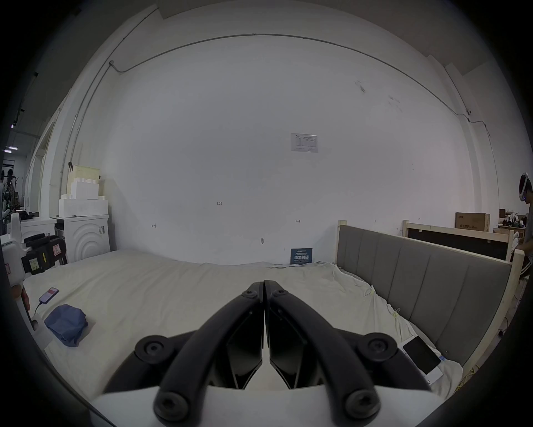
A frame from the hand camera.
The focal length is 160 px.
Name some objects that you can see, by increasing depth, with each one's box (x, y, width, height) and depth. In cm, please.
- white paper notice: [291, 133, 27, 20]; 119.0 cm
- dark blue sign: [290, 248, 22, 16]; 122.0 cm

